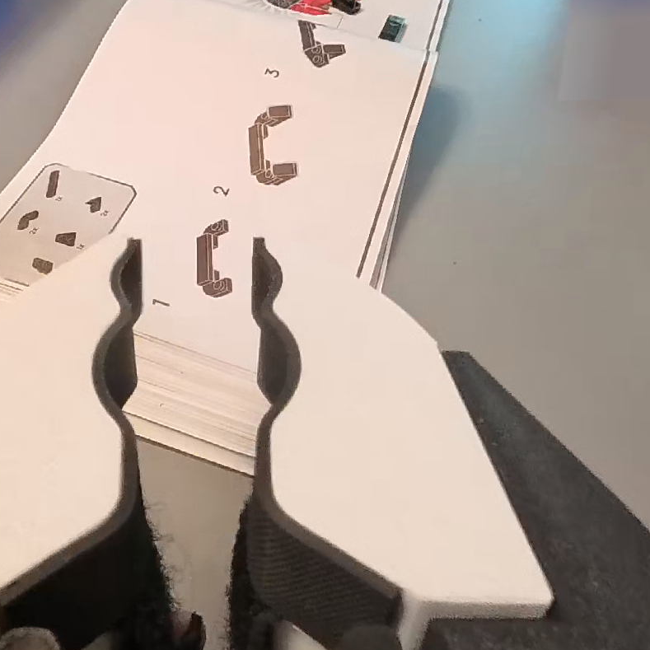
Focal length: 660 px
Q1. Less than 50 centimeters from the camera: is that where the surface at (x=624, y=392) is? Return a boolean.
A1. True

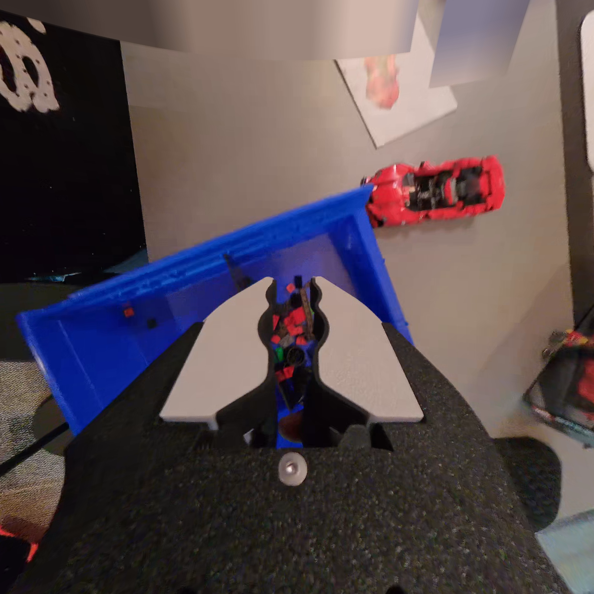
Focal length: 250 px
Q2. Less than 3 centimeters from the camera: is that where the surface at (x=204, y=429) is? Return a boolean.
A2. False

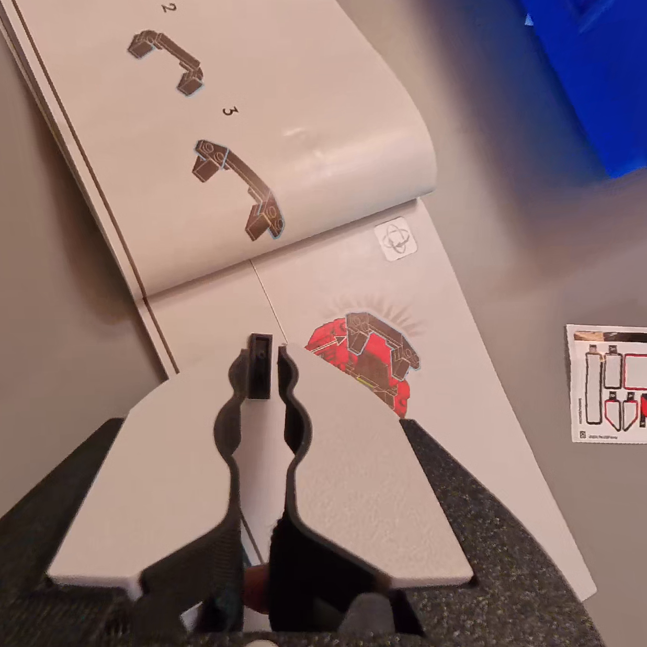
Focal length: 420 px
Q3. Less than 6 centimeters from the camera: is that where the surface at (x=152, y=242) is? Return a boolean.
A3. False

